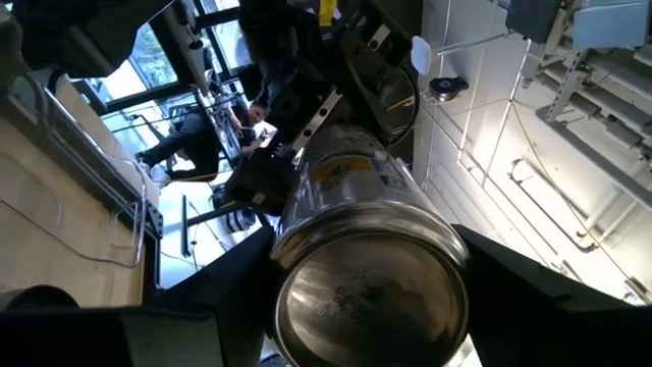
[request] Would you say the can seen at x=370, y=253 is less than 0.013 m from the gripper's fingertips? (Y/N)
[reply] N
